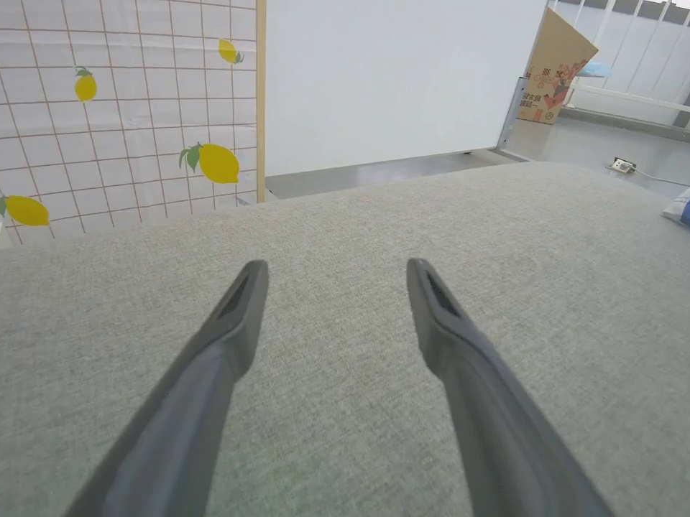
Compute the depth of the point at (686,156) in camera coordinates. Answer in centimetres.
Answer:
213.4 centimetres
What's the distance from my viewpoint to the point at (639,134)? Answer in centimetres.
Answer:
255.4 centimetres
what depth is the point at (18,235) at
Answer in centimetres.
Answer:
55.2 centimetres
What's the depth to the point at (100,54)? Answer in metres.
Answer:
0.492 metres
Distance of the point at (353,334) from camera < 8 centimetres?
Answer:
no
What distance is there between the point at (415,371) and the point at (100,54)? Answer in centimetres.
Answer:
64.2 centimetres
